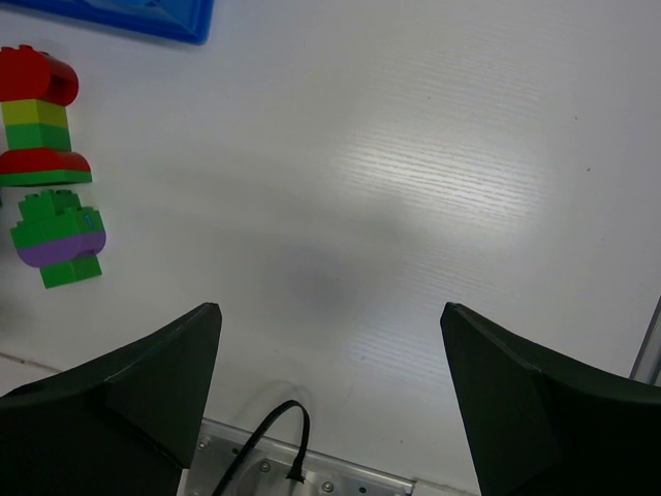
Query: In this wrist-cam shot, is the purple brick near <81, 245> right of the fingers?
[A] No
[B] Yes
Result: [A]
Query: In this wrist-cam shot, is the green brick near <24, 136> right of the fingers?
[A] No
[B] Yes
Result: [A]
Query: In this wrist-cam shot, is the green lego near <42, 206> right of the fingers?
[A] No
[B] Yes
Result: [A]
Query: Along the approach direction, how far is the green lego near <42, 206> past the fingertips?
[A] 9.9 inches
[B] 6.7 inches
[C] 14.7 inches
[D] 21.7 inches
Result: [B]
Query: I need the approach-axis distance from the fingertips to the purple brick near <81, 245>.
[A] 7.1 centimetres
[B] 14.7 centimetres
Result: [B]
